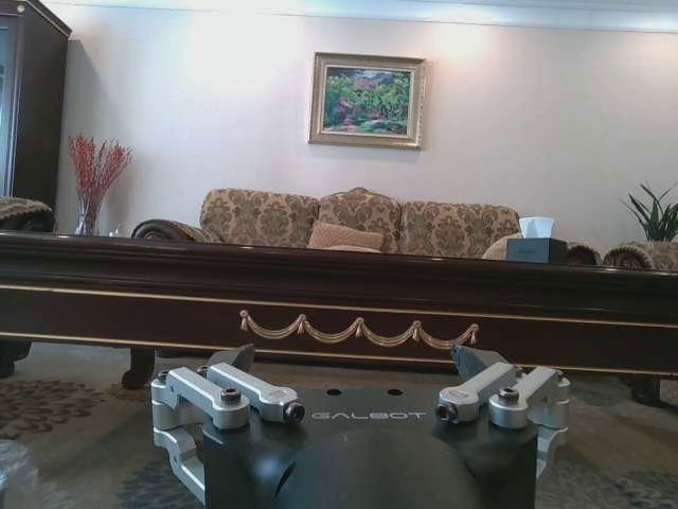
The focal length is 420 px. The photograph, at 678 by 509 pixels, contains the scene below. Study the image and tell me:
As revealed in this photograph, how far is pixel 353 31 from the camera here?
3.020 metres

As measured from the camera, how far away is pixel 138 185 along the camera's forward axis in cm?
299.6

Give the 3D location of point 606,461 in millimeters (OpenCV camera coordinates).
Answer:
(738, 551, 1111)

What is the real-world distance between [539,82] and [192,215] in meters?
2.696

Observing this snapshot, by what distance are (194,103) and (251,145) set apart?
1.730 ft

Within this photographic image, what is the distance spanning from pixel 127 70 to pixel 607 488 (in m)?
3.547

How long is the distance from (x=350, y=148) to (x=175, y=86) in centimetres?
136.0

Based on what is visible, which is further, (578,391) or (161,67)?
(161,67)

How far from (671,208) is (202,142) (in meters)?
3.181

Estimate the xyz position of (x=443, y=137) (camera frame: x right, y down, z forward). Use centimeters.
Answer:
(79.1, -86.8, 298.3)

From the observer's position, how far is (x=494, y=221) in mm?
2635

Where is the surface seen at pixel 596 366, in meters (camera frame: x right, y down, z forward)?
(0.512, 0.211, 0.799)

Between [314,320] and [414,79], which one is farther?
[414,79]

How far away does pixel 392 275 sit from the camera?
0.786m

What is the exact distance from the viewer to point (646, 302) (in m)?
0.791

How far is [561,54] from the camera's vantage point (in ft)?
9.828

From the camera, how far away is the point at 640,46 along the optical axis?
2998 millimetres

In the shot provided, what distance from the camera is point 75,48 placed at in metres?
3.036

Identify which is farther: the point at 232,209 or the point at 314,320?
the point at 232,209

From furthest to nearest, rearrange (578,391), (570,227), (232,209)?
(570,227) → (232,209) → (578,391)

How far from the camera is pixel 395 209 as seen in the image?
8.910 ft

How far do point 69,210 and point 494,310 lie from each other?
10.347ft

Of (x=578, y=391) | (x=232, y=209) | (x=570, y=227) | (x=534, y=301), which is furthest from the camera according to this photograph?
(x=570, y=227)
